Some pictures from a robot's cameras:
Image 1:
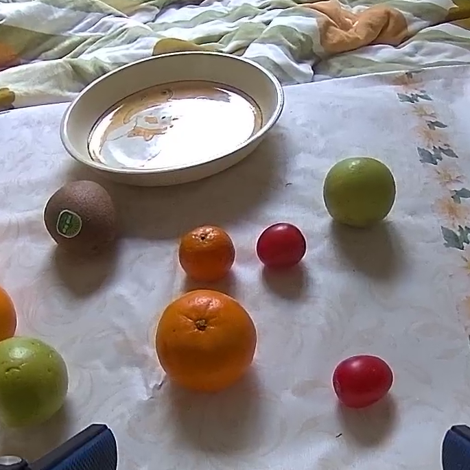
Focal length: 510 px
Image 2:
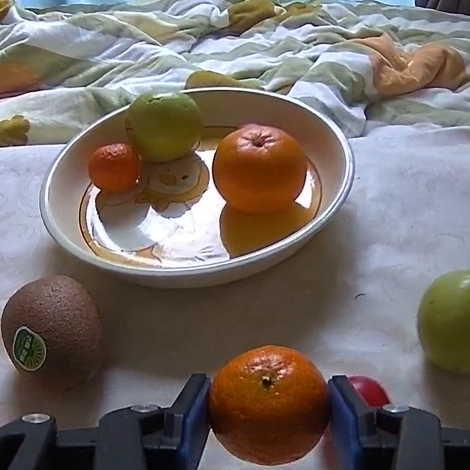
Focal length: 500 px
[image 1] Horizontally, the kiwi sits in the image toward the left.
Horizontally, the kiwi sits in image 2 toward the left.
